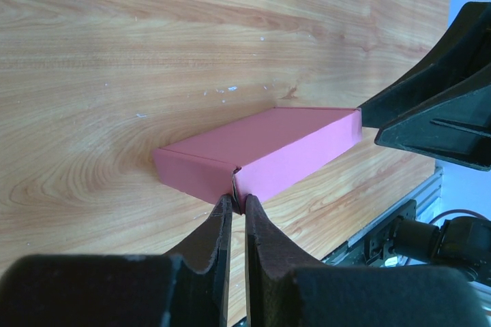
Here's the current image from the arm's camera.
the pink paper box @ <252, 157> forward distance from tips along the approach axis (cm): 1.7
